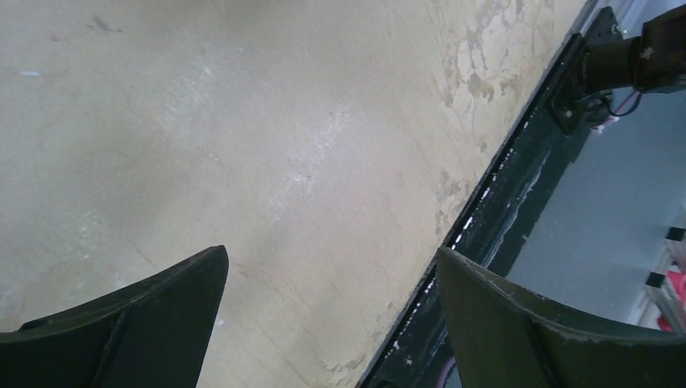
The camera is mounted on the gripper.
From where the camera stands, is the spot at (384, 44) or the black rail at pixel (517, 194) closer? the spot at (384, 44)
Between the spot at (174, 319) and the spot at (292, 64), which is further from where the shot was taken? the spot at (292, 64)
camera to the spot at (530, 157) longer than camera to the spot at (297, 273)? yes
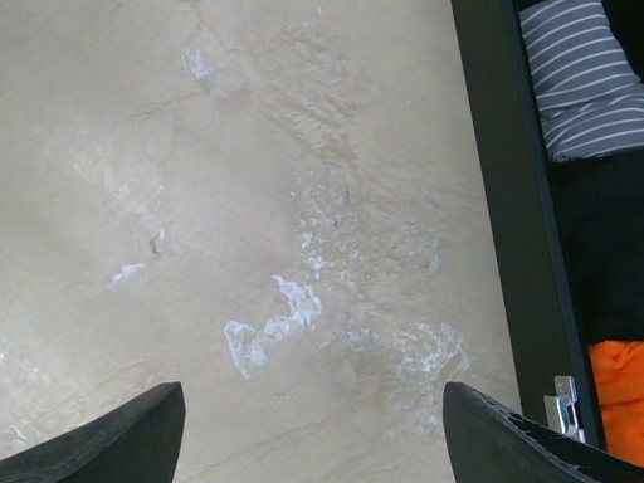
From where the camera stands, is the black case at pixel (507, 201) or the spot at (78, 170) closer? the black case at pixel (507, 201)
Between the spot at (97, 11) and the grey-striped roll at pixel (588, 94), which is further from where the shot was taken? the spot at (97, 11)
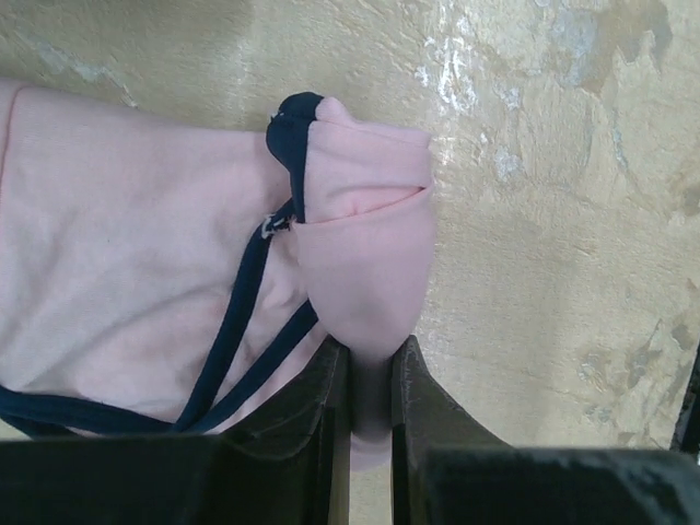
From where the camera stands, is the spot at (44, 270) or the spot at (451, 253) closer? the spot at (44, 270)
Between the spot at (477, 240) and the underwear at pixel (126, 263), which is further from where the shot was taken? the spot at (477, 240)
